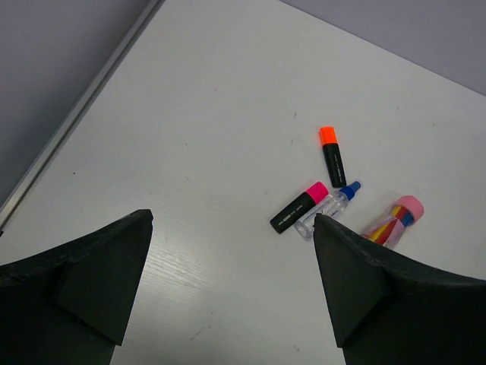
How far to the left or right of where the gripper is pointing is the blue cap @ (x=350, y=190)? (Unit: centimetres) 16.8 cm to the right.
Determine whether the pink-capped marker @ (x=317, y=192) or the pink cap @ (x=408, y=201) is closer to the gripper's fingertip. The pink-capped marker.
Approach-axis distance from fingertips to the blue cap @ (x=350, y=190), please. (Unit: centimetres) 20.3 cm.
